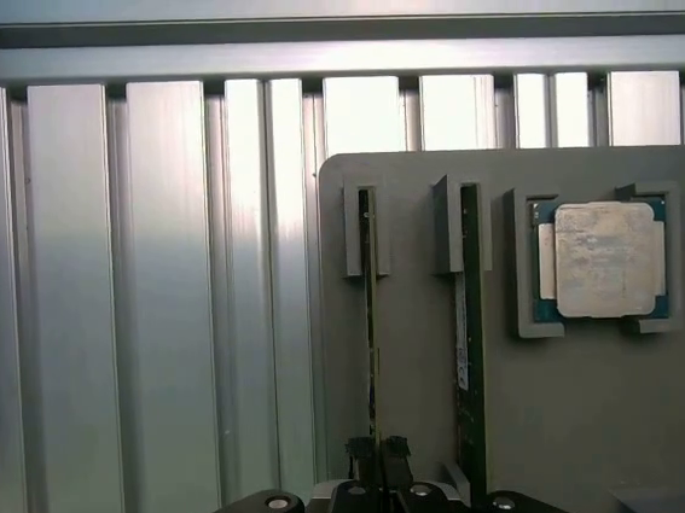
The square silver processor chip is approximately 1.6 inches in width.
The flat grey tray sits 7.4 inches from the camera.
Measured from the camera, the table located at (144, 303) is 7.6 inches away.
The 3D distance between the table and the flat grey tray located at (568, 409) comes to 6.9 inches.
